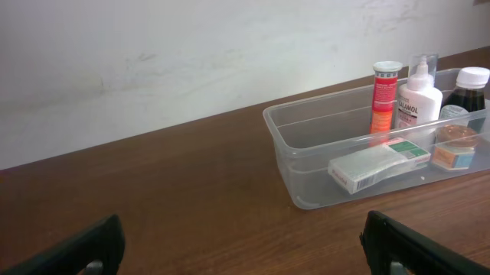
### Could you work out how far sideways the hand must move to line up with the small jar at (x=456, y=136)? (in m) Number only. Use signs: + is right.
0.249

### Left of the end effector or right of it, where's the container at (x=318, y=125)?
right

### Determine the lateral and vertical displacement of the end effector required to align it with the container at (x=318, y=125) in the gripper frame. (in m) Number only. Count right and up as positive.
0.117, -0.085

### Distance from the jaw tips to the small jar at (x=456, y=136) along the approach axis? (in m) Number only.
0.192

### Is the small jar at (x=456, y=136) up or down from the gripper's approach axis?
down

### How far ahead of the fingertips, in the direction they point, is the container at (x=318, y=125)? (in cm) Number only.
29.5

